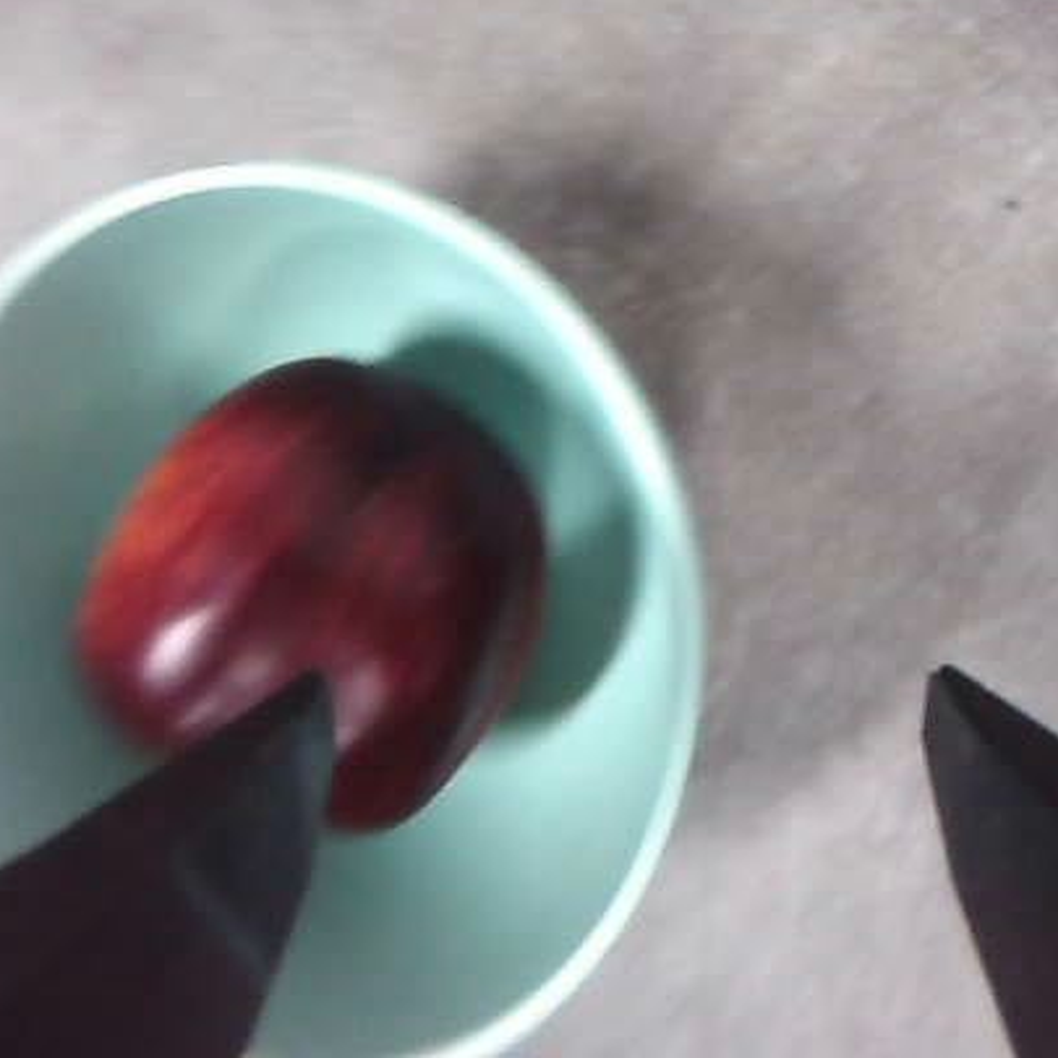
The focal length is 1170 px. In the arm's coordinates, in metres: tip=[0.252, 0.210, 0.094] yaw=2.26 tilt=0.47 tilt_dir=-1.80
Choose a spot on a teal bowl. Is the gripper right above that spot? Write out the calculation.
Teal bowl: at (450, 928)
Where the gripper would land: (680, 672)
Error right in the picture: about -0.039 m
Error up in the picture: about -0.044 m
Picture right, in the arm's axes = (cos(yaw), sin(yaw)) = (cos(2.26), sin(2.26)) = (-0.636, 0.772)
Picture up, in the arm's axes = (-sin(yaw), cos(yaw)) = (-0.772, -0.636)
Move = error right * picture right + error up * picture up = -0.039 * (-0.636, 0.772) + (-0.044) * (-0.772, -0.636) = (0.059, -0.002) m
Goal = tip + move = (0.252, 0.210) + (0.059, -0.002) = (0.311, 0.208) m
Distance to move = sqrt(0.059^2 + (-0.002)^2) = 0.059 m
Lined up (within 0.02 m)? 0.059 >= 0.02, so no
